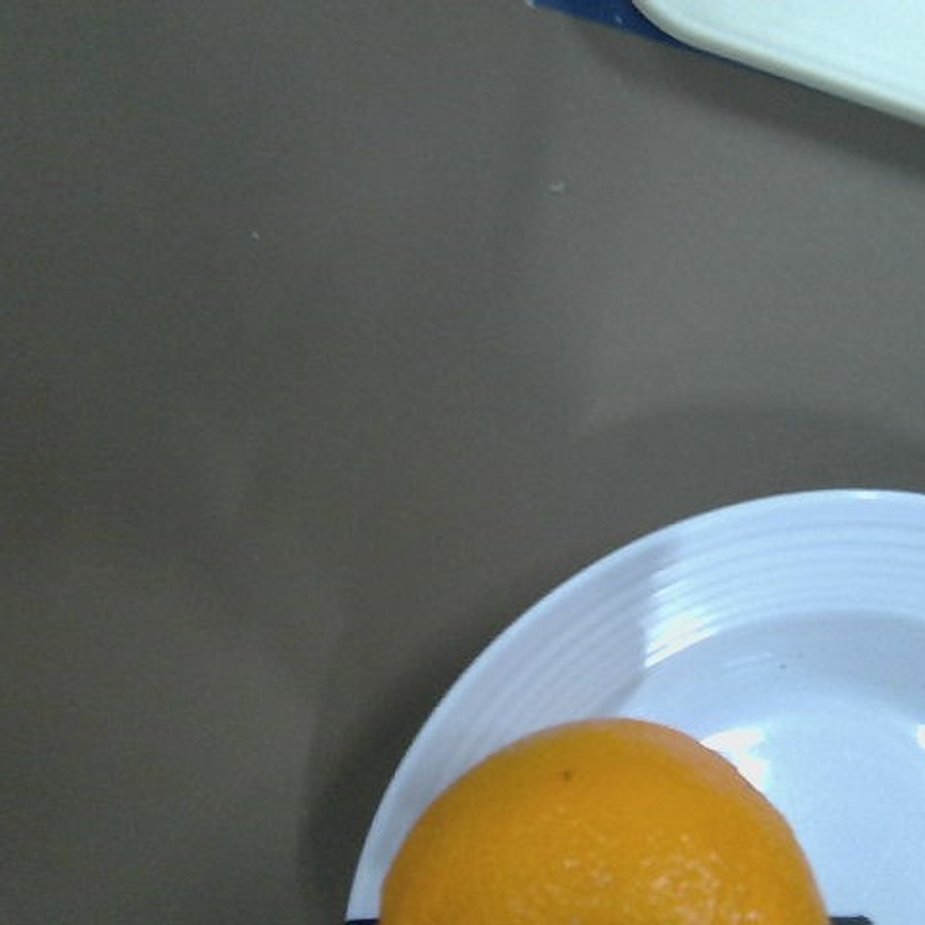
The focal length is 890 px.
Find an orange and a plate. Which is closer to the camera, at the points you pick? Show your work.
Orange: pixel (607, 831), depth: about 13.6 cm
Plate: pixel (887, 675), depth: about 21.0 cm
Depths: 13.6 < 21.0
Closer: orange
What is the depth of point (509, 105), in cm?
20.3
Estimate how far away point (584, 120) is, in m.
0.205
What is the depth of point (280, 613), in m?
0.206
